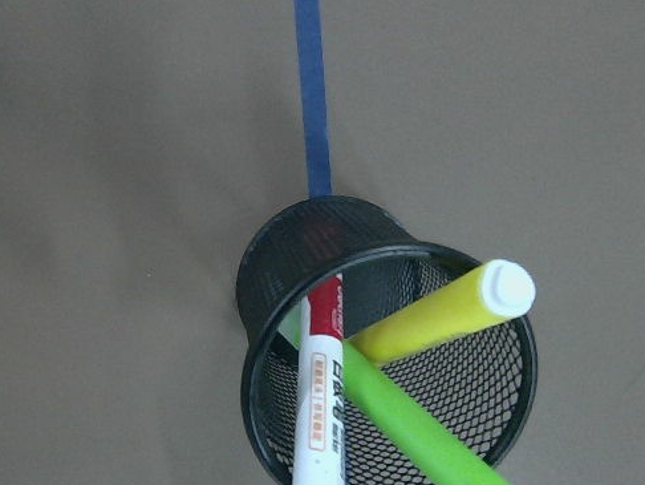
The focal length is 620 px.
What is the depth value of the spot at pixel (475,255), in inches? Somewhere near 11 inches.
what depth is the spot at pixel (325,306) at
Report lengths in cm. I'd estimate 21 centimeters.
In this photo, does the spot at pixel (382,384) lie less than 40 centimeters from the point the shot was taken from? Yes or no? Yes
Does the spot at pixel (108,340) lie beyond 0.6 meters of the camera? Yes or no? No
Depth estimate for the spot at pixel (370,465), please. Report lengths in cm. Looks like 21 centimeters.
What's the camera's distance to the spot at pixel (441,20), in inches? Estimated at 10 inches.
